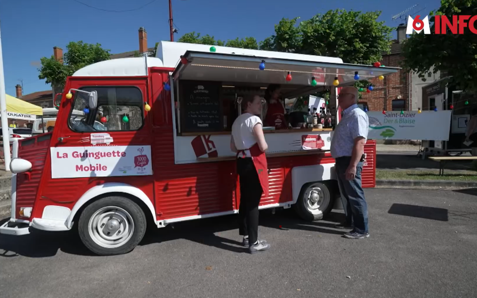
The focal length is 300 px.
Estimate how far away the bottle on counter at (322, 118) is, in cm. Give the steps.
Edges: (323, 108), (323, 127)
True size ≈ 34.0 cm
Apparent size = 127 − 108 = 19 px
Depth = focal length × true size ÷ apparent size = 300 × 34.0 ÷ 19 = 536.8 cm
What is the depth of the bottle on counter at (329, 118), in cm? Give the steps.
Edges: (328, 108), (329, 127)
True size ≈ 33.9 cm
Apparent size = √((329 − 328)² + (127 − 108)²) = 19 px
Depth = focal length × true size ÷ apparent size = 300 × 33.9 ÷ 19 = 535.3 cm
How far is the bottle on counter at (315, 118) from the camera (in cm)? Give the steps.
Edges: (314, 107), (315, 127)
True size ≈ 34.6 cm
Apparent size = √((315 − 314)² + (127 − 107)²) = 20 px
Depth = focal length × true size ÷ apparent size = 300 × 34.6 ÷ 20 = 519.0 cm
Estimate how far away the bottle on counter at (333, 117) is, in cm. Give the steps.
Edges: (333, 107), (334, 129)
True size ≈ 37.7 cm
Apparent size = √((334 − 333)² + (129 − 107)²) = 22 px
Depth = focal length × true size ÷ apparent size = 300 × 37.7 ÷ 22 = 514.1 cm
